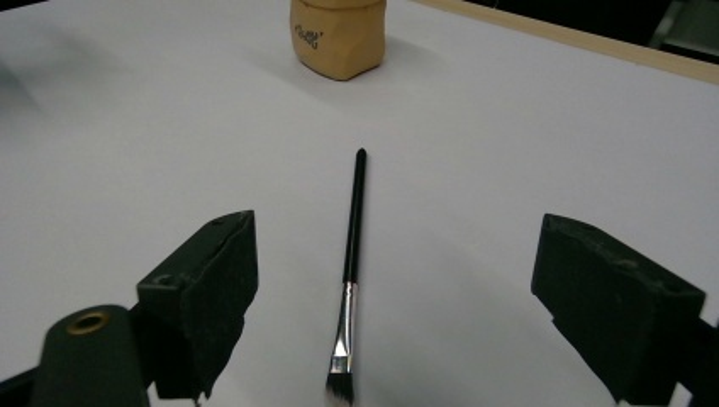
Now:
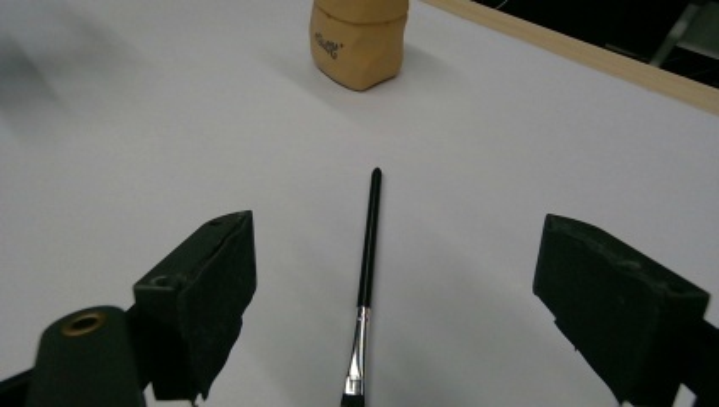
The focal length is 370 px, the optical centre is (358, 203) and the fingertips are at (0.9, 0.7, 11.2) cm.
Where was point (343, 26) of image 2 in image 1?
[320, 13]
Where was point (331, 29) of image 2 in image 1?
[310, 18]
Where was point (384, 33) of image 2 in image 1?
[362, 17]
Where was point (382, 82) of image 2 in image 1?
[366, 71]
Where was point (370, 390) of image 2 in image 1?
[358, 374]
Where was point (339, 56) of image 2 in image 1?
[320, 45]
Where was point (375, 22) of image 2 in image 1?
[353, 7]
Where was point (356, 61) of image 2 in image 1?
[337, 49]
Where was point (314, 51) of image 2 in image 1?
[296, 45]
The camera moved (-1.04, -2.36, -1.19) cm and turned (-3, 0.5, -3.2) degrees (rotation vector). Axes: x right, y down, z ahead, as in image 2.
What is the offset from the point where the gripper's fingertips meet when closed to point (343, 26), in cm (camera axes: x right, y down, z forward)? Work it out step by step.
In image 1: (320, 13)
Lens distortion: small
With the camera's turn undone = (320, 13) rotated by (3, -0.5, 3.2) degrees = (327, -14)
Parallax in y = -14 - 26 = -40 px
Pixels from centre = -14 - 203 = -217 px
Depth = (focal length * move down - pixels from centre * move ahead) / parallax = (370 * (-2.36) - (-217) * (-1.19)) / (-40) = (-873.2 - 258.23) / (-40) = -1131.43 / (-40) = 28.3 cm
Right of the camera = (x - centre x) * depth / focal length = (343 - 358) * 28.3 / 370 = -1.1 cm
Down from the camera = (y - centre y) * depth / focal length = (26 - 203) * 28.3 / 370 = -13.5 cm
From the fingertips = (right, down, depth) - fingertips = (-1.1, -13.5, 28.3) - (0.9, 0.7, 11.2) = (-2.0, -14.2, 17.1) cm
If I closed now, would that point be between the fingertips? no
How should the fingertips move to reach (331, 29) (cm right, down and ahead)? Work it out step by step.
In image 1: (310, 18)
Lens distortion: small
With the camera's turn undone = (310, 18) rotated by (3, -0.5, 3.2) degrees = (317, -10)
Parallax in y = -10 - 29 = -39 px
Pixels from centre = -10 - 203 = -213 px
Depth = (focal length * move down - pixels from centre * move ahead) / parallax = (370 * (-2.36) - (-213) * (-1.19)) / (-39) = (-873.2 - 253.47) / (-39) = -1126.67 / (-39) = 28.9 cm
Right of the camera = (x - centre x) * depth / focal length = (331 - 358) * 28.9 / 370 = -2.1 cm
Down from the camera = (y - centre y) * depth / focal length = (29 - 203) * 28.9 / 370 = -13.6 cm
From the fingertips = (right, down, depth) - fingertips = (-2.1, -13.6, 28.9) - (0.9, 0.7, 11.2) = (-3.0, -14.3, 17.7) cm
If I closed now, would that point be between the fingertips? no
